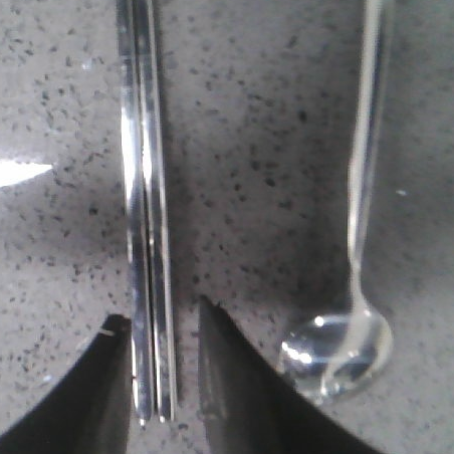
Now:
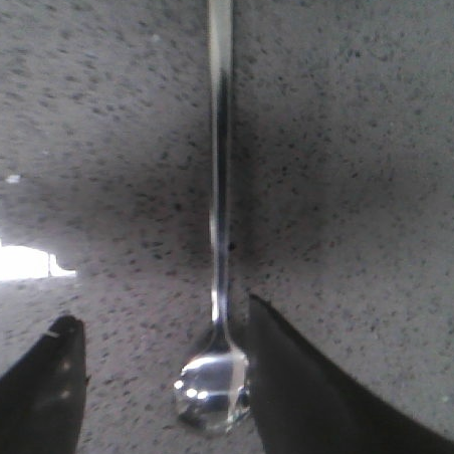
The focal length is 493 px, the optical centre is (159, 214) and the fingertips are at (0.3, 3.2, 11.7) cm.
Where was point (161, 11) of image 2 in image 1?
out of view
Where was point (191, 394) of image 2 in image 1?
[294, 355]
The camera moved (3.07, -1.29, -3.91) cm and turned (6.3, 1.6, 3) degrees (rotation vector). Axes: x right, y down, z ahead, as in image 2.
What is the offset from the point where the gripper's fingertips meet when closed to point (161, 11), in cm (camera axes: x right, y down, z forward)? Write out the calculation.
Same point in image 1: out of view, so can't triangulate
Estimated depth: about 18.0 cm
Right of the camera = (x - centre x) * depth / focal length = (161 - 159) * 18.0 / 493 = 0.1 cm
Down from the camera = (y - centre y) * depth / focal length = (11 - 214) * 18.0 / 493 = -7.4 cm
Offset = (right, down, depth) - fingertips = (0.1, -7.4, 18.0) - (0.3, 3.2, 11.7) = (-0.2, -10.6, 6.3) cm
If I closed now, would that point be between the fingertips? no
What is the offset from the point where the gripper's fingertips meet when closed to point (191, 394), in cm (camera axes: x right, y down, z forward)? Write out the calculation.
Same point in image 1: (294, 355)
Lens distortion: small
Corrected for the turn = (294, 355) rotated by (-6.3, -1.6, -3) degrees = (293, 407)
Parallax in x = 293 - 191 = 102 px
Pixels from centre = 293 - 159 = 134 px
Depth = (focal length * move right - pixels from centre * move ahead) / parallax = (493 * 3.07 - 134 * (-3.91)) / 102 = (1513.51 - (-523.94)) / 102 = 2037.45 / 102 = 20.0 cm
Right of the camera = (x - centre x) * depth / focal length = (191 - 159) * 20.0 / 493 = 1.3 cm
Down from the camera = (y - centre y) * depth / focal length = (394 - 214) * 20.0 / 493 = 7.3 cm
Offset = (right, down, depth) - fingertips = (1.3, 7.3, 20.0) - (0.3, 3.2, 11.7) = (1.0, 4.1, 8.3) cm
If I closed now, would that point be between the fingertips? no
